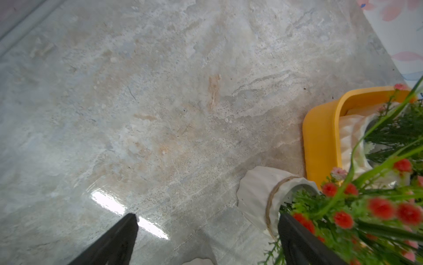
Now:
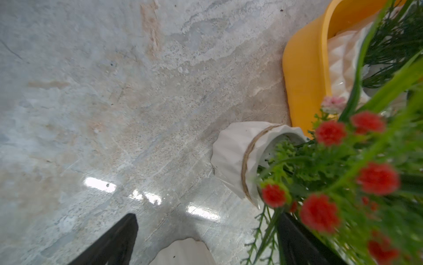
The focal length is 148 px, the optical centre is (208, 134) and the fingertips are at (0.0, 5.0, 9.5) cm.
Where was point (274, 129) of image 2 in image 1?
[295, 179]
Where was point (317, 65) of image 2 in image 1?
[330, 136]
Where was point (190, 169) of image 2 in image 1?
[220, 196]
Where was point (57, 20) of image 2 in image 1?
[160, 80]
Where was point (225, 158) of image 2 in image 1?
[253, 193]
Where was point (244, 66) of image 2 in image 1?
[272, 124]
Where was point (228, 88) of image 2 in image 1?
[258, 138]
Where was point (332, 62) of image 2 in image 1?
[343, 135]
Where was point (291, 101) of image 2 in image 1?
[307, 158]
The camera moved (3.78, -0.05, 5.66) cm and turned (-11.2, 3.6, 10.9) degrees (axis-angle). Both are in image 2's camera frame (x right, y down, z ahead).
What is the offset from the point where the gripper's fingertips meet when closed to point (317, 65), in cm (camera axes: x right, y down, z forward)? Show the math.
Same point in image 1: (330, 136)
Lens distortion: small, but non-square pixels can throw off triangulation
Depth ≈ 16.4 cm
Right of the camera ≈ 12.1 cm
Down from the camera ≈ -7.3 cm
From the fingertips = (right, down, depth) - fingertips = (12.1, -7.3, 16.4) - (0.0, 5.0, 9.5) = (12.1, -12.3, 6.9) cm
Is that point where the fingertips would close? no
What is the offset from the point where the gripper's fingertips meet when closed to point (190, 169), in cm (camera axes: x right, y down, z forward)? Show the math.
Same point in image 1: (220, 196)
Lens distortion: small
Corrected for the turn = (220, 196) rotated by (11.2, -3.6, -10.9) degrees = (218, 162)
Disparity in x = 218 - 190 = 28 px
Pixels from centre = 218 - 208 = 10 px
Depth = (focal length · move right - pixels from centre · move ahead) / disparity = (148 · 3.78 - 10 · 5.66) / 28 = (559.44 - 56.6) / 28 = 502.84 / 28 = 18.0 cm
Right of the camera ≈ -2.1 cm
Down from the camera ≈ 3.8 cm
From the fingertips = (right, down, depth) - fingertips = (-2.1, 3.8, 18.0) - (0.0, 5.0, 9.5) = (-2.1, -1.2, 8.5) cm
Is that point where the fingertips would close? no
